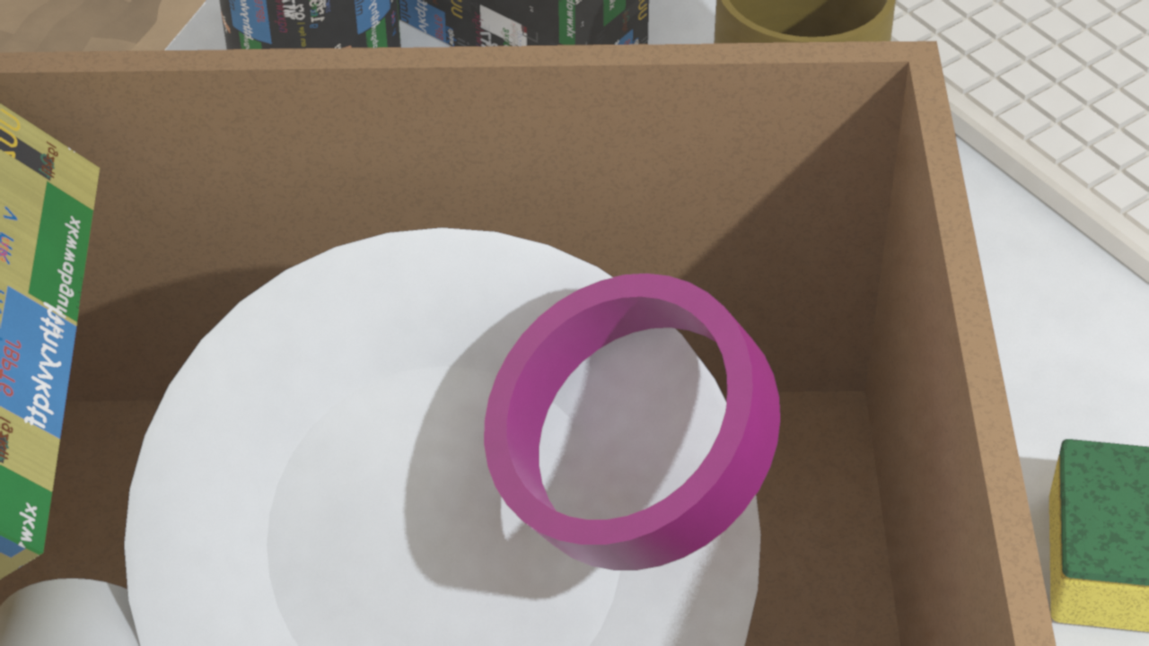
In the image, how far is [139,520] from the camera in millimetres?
728

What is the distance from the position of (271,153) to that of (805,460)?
23.5 centimetres

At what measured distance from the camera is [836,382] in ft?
2.880

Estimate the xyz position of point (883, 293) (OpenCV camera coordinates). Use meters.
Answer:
(0.114, -0.011, 0.827)

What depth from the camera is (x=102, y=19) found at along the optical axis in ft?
6.611

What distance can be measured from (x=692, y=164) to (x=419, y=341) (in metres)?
0.120

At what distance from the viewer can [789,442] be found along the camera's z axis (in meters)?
0.863

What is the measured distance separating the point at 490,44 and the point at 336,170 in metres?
0.237

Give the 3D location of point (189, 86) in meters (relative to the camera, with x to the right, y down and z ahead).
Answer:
(-0.131, -0.081, 0.764)

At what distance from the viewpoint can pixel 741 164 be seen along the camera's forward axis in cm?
79.4

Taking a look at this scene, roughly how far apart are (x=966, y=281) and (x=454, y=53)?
0.195 m

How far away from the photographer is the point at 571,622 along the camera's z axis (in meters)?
0.744

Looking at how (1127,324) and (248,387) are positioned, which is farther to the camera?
(1127,324)

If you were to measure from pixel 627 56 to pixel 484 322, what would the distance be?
103 mm

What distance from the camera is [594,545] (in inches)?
27.01

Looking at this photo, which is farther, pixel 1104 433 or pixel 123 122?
pixel 1104 433

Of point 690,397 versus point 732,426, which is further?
point 690,397

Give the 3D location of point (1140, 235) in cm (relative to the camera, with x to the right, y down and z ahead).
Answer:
(23.3, -3.6, 92.6)

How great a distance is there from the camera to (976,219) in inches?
37.52

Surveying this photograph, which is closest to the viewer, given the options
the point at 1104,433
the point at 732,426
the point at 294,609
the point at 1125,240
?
the point at 732,426

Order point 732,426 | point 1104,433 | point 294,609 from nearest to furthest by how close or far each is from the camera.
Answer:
point 732,426 < point 294,609 < point 1104,433

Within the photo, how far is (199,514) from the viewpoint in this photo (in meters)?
0.736

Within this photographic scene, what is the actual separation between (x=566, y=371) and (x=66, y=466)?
226 millimetres
